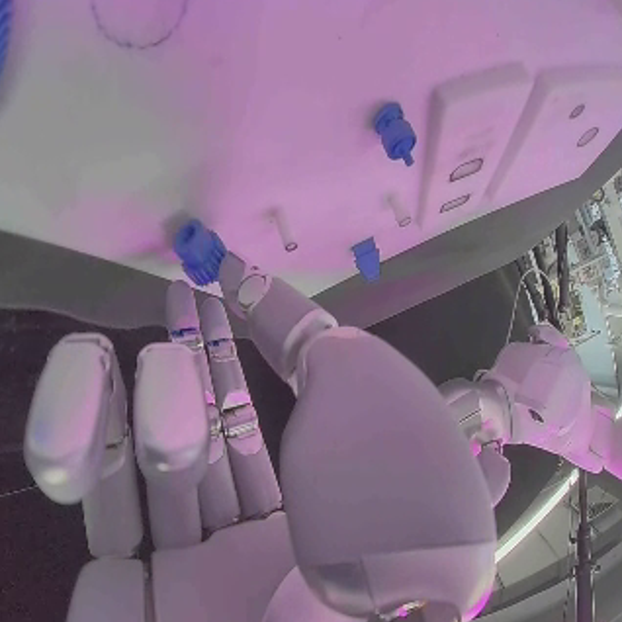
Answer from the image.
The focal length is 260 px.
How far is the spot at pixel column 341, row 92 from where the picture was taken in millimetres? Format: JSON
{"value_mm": 91}

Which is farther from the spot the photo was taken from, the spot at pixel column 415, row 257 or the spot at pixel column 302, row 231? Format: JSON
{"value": "spot at pixel column 415, row 257"}

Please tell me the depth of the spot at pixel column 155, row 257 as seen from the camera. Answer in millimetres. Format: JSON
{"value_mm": 130}

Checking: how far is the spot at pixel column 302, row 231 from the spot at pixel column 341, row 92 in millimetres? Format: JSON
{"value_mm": 89}

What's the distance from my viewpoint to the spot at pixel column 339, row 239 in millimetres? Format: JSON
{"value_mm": 204}

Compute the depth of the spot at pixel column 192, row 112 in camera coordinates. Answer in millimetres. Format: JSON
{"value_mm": 75}

